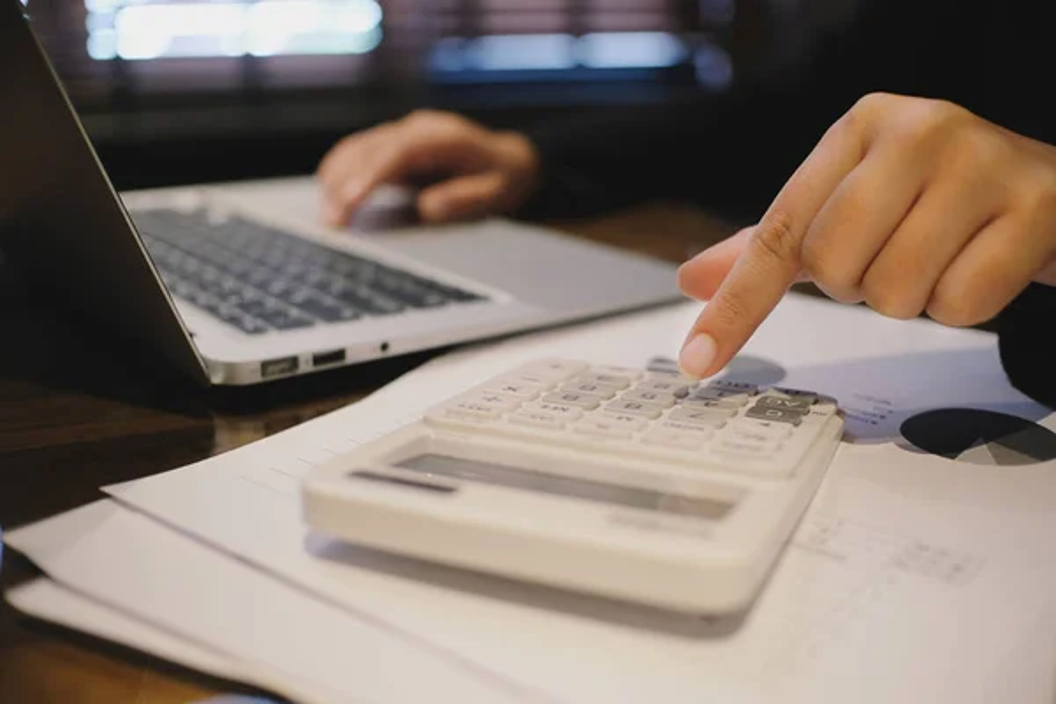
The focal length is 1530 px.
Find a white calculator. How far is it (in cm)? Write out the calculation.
Pixel: (594, 481)
Edge pixels: (303, 491), (821, 476)
Span in the image = √((821 − 303)² + (491 − 476)²) = 518 px
Actual span ≈ 11.8 cm
Depth = focal length × actual span / span in the image = 1530 × 11.8 / 518 = 34.9 cm
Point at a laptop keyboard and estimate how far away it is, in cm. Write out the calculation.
Pixel: (277, 273)
Edge pixels: (146, 245), (481, 298)
Span in the image = √((481 − 146)² + (298 − 245)²) = 339 px
Actual span ≈ 11.4 cm
Depth = focal length × actual span / span in the image = 1530 × 11.4 / 339 = 51.5 cm
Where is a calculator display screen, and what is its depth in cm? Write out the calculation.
Pixel: (565, 486)
Edge pixels: (396, 465), (727, 511)
Span in the image = √((727 − 396)² + (511 − 465)²) = 334 px
Actual span ≈ 7.7 cm
Depth = focal length × actual span / span in the image = 1530 × 7.7 / 334 = 35.3 cm
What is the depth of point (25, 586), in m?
0.35
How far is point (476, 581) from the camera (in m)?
0.34
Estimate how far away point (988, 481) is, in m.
0.39
